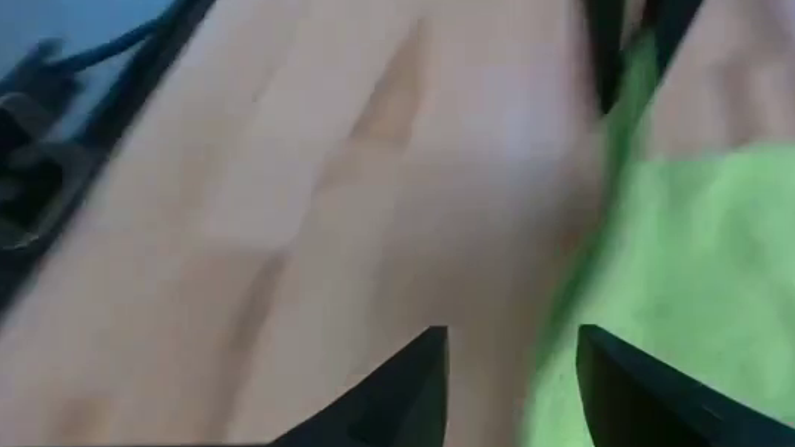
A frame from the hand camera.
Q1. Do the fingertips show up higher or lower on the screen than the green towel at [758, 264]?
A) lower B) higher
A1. A

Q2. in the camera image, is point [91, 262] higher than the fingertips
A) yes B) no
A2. A

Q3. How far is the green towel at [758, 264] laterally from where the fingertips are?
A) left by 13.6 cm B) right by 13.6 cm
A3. B

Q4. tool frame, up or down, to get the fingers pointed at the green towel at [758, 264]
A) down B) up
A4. A

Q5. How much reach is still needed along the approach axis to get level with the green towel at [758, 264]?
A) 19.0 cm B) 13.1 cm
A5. B

